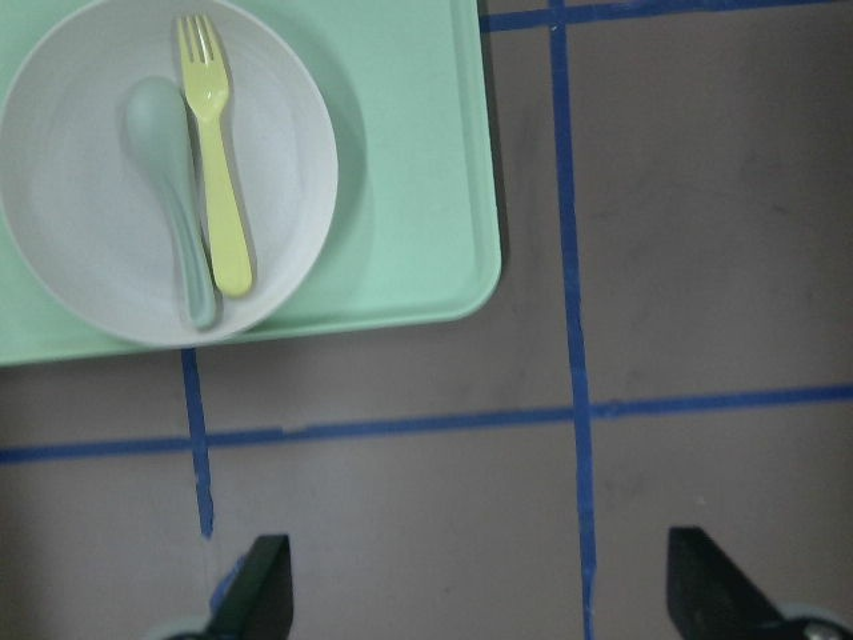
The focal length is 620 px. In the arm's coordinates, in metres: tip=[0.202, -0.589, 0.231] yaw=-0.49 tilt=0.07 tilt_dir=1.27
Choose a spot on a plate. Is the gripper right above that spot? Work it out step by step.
Plate: at (87, 223)
Where the gripper would land: (457, 401)
Offset right in the image ≈ -0.226 m
Offset up in the image ≈ 0.116 m
Image right, in the arm's axes = (cos(yaw), sin(yaw)) = (cos(-0.49), sin(-0.49)) = (0.882, -0.471)
Image up, in the arm's axes = (-sin(yaw), cos(yaw)) = (0.471, 0.882)
Move = offset right × image right + offset up × image up = -0.226 × (0.882, -0.471) + 0.116 × (0.471, 0.882) = (-0.145, 0.209) m
Target = tip + move = (0.202, -0.589) + (-0.145, 0.209) = (0.057, -0.380) m
Length of the move = √((-0.145)² + 0.209²) = 0.254 m
Lined up (within 0.02 m)? 0.254 ≥ 0.02, so no
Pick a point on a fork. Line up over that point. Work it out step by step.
Fork: at (205, 83)
Where the gripper would land: (457, 401)
Offset right in the image ≈ -0.145 m
Offset up in the image ≈ 0.195 m
Image right, in the arm's axes = (cos(yaw), sin(yaw)) = (cos(-0.49), sin(-0.49)) = (0.882, -0.471)
Image up, in the arm's axes = (-sin(yaw), cos(yaw)) = (0.471, 0.882)
Move = offset right × image right + offset up × image up = -0.145 × (0.882, -0.471) + 0.195 × (0.471, 0.882) = (-0.036, 0.240) m
Target = tip + move = (0.202, -0.589) + (-0.036, 0.240) = (0.166, -0.349) m
Length of the move = √((-0.036)² + 0.240²) = 0.243 m
Lined up before moving (within 0.02 m)? 0.243 ≥ 0.02, so no
